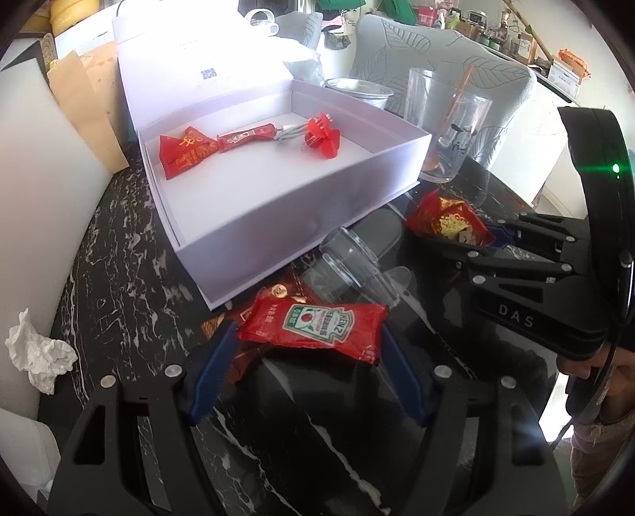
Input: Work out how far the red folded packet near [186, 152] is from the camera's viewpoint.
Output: 22.0 centimeters
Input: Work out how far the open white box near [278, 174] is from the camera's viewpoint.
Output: 22.5 centimeters
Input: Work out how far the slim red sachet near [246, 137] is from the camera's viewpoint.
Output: 25.3 centimeters
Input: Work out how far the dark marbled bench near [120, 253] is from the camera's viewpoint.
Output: 17.1 centimeters
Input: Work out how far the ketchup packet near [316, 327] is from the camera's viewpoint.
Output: 11.2 centimeters
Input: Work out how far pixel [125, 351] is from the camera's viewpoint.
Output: 12.3 centimeters
